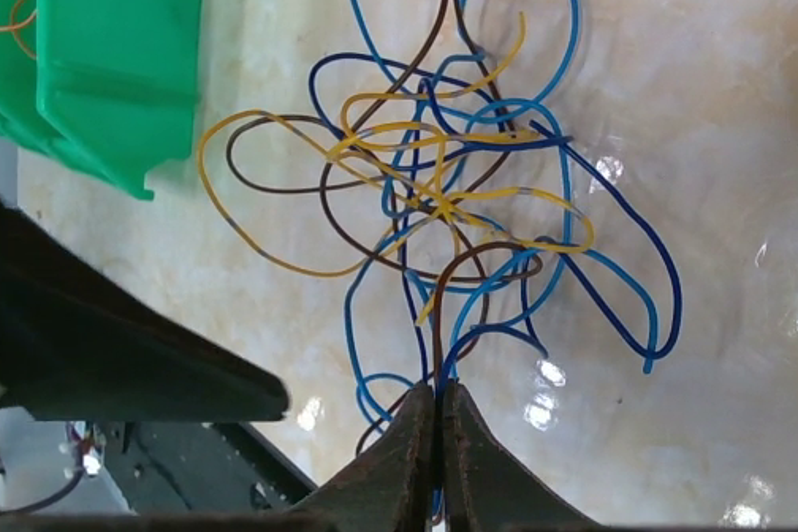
<question>How much farther forward along the approach axis is the vivid green tray located at (x=117, y=34) than the fingertips, in centimetres? Just the number.</question>
<answer>22.7</answer>
<question>How far left or right of the fingertips is the vivid green tray located at (x=117, y=34), in centimetres?</question>
<answer>16.7 to the left</answer>
